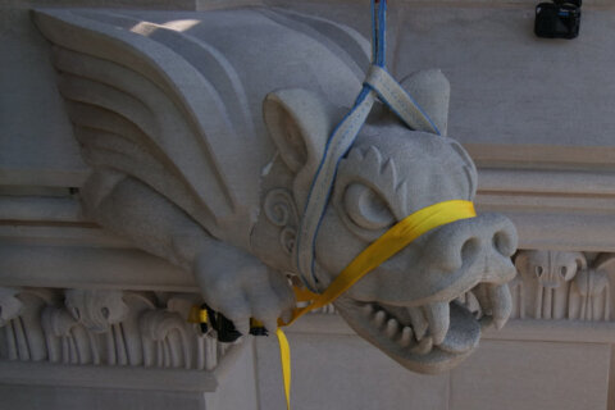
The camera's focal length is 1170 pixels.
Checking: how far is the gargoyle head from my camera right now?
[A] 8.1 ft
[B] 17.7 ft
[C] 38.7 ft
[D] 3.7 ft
[A]
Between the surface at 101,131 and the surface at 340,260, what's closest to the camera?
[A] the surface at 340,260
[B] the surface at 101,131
[A]
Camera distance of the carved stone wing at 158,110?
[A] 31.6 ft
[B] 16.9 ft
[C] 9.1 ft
[C]
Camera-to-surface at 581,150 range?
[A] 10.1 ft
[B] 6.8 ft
[A]
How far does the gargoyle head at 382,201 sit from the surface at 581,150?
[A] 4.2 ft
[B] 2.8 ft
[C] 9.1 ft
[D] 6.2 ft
[B]
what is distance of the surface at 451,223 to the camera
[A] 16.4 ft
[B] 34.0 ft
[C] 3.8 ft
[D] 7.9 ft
[D]
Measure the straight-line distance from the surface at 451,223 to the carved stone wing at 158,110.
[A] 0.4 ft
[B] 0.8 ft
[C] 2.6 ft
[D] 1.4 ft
[C]
